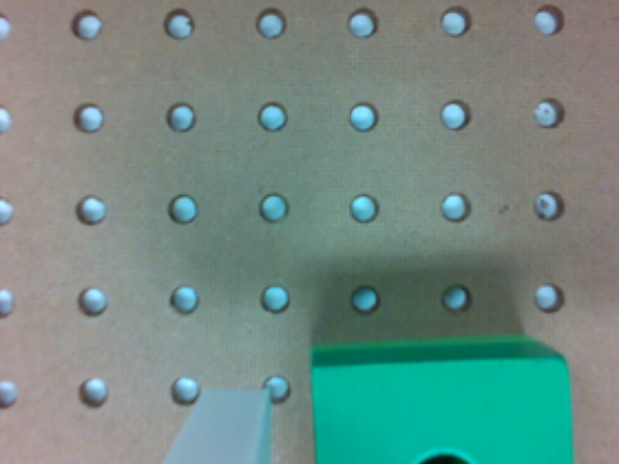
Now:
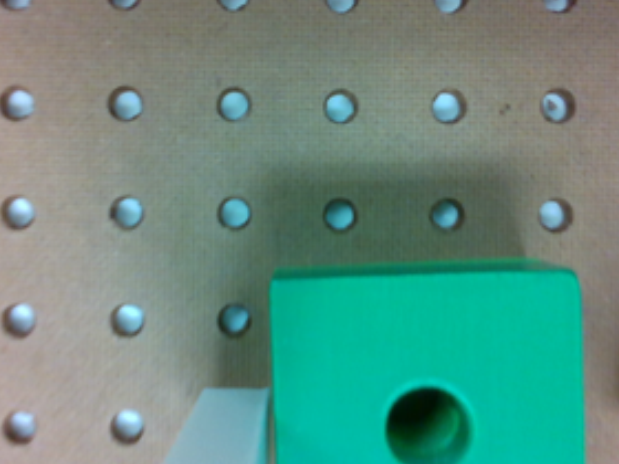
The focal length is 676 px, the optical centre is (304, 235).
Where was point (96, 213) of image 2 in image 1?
[158, 300]
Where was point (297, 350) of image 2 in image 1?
[335, 426]
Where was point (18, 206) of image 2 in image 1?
[92, 296]
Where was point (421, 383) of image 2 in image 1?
[438, 451]
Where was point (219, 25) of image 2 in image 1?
[261, 143]
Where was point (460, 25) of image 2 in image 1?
[464, 140]
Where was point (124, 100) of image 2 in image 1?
[181, 205]
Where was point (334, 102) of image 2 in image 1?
[359, 203]
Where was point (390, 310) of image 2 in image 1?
[411, 392]
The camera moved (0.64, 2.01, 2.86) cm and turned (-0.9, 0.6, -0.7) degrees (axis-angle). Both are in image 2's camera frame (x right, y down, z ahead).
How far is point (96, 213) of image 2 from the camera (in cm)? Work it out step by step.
Same point in image 1: (158, 300)
Lens distortion: small
Corrected for the turn = (158, 300) rotated by (0.9, -0.6, 0.7) degrees = (150, 288)
Shift in y = 288 - 213 = 75 px
Pixels from centre = 288 - 235 = 53 px
Depth = (focal length * move down - pixels from centre * move ahead) / shift = (676 * 2.01 - 53 * 2.86) / 75 = (1358.76 - 151.58) / 75 = 1207.18 / 75 = 16.1 cm
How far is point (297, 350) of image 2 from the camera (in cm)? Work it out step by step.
Same point in image 1: (335, 426)
Lens distortion: small
Corrected for the turn = (335, 426) rotated by (0.9, -0.6, 0.7) degrees = (326, 415)
Shift in y = 415 - 350 = 65 px
Pixels from centre = 415 - 235 = 180 px
Depth = (focal length * move down - pixels from centre * move ahead) / shift = (676 * 2.01 - 180 * 2.86) / 65 = (1358.76 - 514.8) / 65 = 843.96 / 65 = 13.0 cm
